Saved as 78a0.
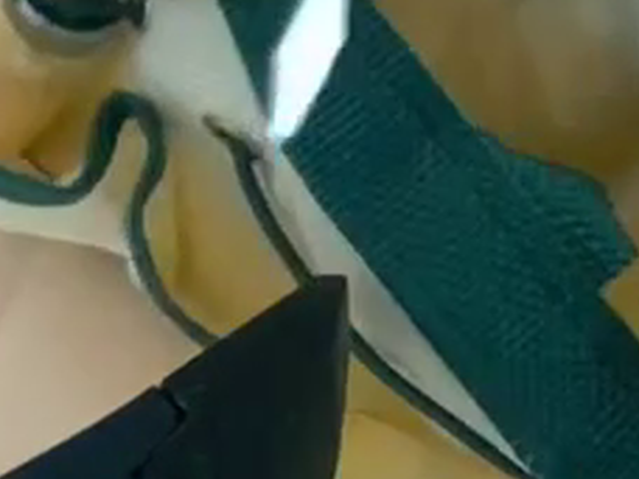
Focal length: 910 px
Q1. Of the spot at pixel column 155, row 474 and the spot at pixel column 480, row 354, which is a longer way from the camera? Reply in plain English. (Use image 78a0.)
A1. Of the two, the spot at pixel column 155, row 474 and the spot at pixel column 480, row 354, the farther is the spot at pixel column 480, row 354.

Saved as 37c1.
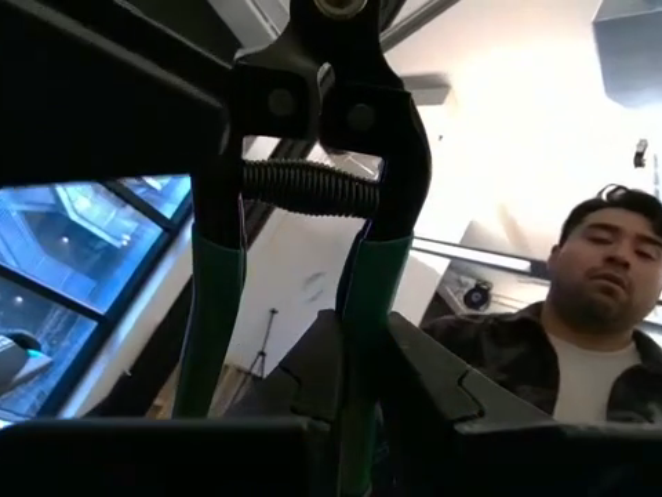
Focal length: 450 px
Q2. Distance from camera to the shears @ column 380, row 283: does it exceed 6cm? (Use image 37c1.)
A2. yes

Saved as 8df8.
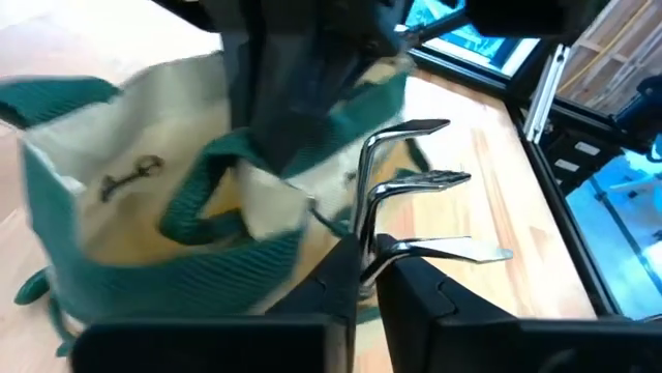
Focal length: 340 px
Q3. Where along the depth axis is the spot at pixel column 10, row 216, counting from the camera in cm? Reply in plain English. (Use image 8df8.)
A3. The depth of the spot at pixel column 10, row 216 is 21.0cm.

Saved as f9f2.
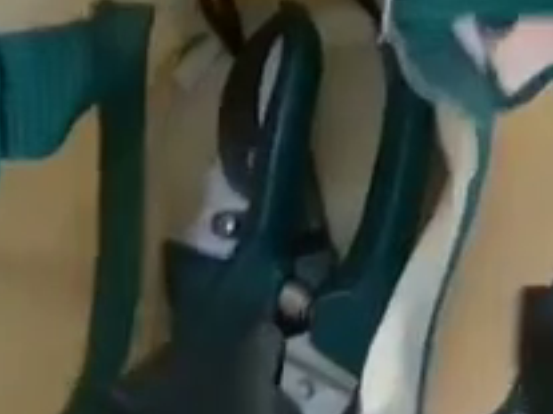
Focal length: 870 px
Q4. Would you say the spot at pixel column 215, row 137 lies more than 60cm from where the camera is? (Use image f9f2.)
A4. no

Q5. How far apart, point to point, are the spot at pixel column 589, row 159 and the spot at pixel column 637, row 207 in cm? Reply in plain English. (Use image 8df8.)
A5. The real-world distance between the spot at pixel column 589, row 159 and the spot at pixel column 637, row 207 is approximately 230.8cm.

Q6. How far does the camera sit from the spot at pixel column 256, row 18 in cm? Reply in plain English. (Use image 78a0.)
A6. The photo places the spot at pixel column 256, row 18 at a depth of 10.8cm.

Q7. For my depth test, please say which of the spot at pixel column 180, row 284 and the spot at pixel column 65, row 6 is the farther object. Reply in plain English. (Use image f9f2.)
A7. Depth comparison of the spot at pixel column 180, row 284 and the spot at pixel column 65, row 6: the farther is the spot at pixel column 180, row 284.

